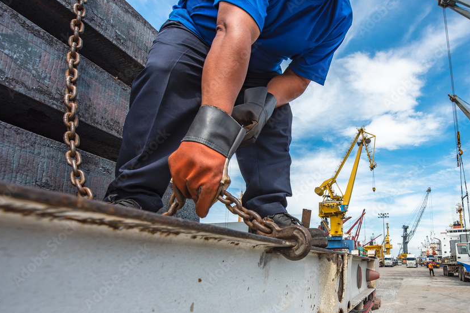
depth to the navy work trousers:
1160mm
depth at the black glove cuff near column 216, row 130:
821mm
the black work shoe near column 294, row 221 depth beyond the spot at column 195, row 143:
460mm
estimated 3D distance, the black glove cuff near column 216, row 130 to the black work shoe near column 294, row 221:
546mm
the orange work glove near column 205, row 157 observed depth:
787mm
